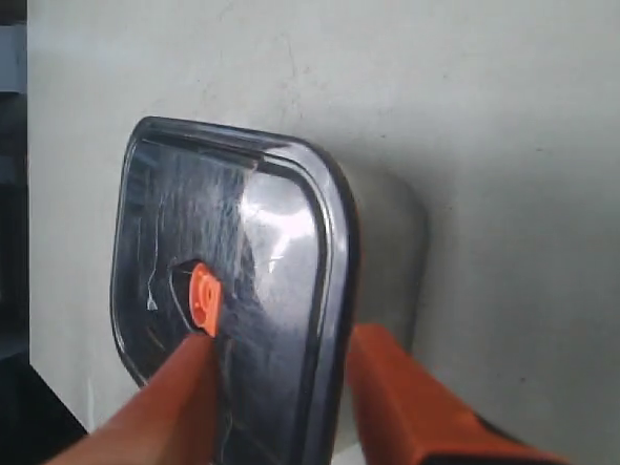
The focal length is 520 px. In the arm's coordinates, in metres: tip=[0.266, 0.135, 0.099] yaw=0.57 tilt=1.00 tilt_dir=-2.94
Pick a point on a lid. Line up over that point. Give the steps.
Lid: at (222, 241)
Where the gripper would land: (558, 318)
Gap right in the image: about -0.111 m
Gap up in the image: about 0.021 m
Image right, in the arm's axes = (cos(yaw), sin(yaw)) = (cos(0.57), sin(0.57)) = (0.842, 0.540)
Image up, in the arm's axes = (-sin(yaw), cos(yaw)) = (-0.540, 0.842)
Move = gap right * image right + gap up * image up = -0.111 * (0.842, 0.540) + 0.021 * (-0.540, 0.842) = (-0.105, -0.042) m
New position = tip + move = (0.266, 0.135) + (-0.105, -0.042) = (0.161, 0.093) m
Distance to move = sqrt((-0.105)^2 + (-0.042)^2) = 0.113 m
Lined up to begin with (within 0.02 m)? 0.113 >= 0.02, so no
